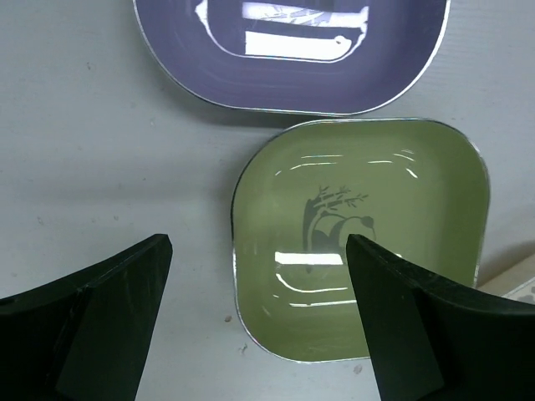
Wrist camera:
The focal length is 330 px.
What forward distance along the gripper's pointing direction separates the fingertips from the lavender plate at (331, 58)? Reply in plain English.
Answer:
Depth-wise, along the approach, the lavender plate at (331, 58) lies in front of the fingers by 97 millimeters.
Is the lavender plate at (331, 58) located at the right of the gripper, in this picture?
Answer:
Yes.
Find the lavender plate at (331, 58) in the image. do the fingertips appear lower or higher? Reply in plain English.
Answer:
The fingertips are lower in the image.
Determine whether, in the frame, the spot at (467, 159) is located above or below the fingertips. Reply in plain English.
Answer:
The spot at (467, 159) appears above the fingertips in the frame.
